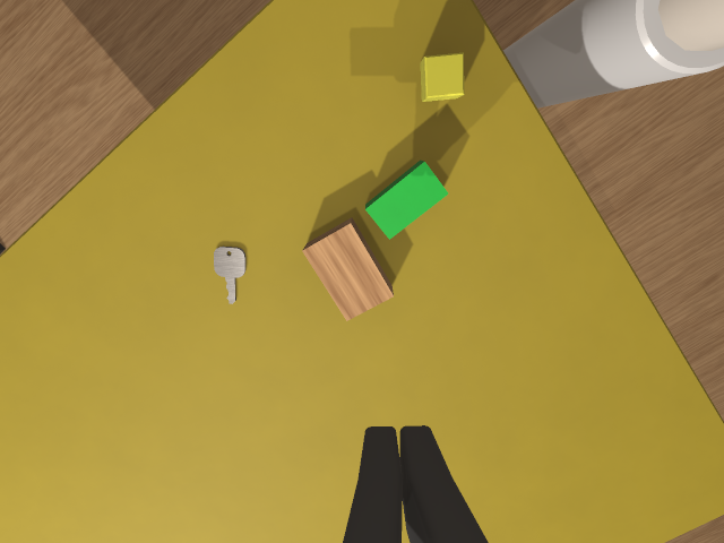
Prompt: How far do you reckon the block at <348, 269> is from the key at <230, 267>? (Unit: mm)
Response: 101 mm

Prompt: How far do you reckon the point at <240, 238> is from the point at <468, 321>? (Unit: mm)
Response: 203 mm

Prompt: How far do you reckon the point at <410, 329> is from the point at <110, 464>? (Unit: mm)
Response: 324 mm

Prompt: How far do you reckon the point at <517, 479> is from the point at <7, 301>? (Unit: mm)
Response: 491 mm

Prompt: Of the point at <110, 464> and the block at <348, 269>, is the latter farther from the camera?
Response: nope

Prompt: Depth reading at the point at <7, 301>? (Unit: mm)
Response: 346 mm

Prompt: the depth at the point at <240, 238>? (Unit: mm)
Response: 326 mm

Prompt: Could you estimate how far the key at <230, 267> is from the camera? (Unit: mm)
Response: 331 mm

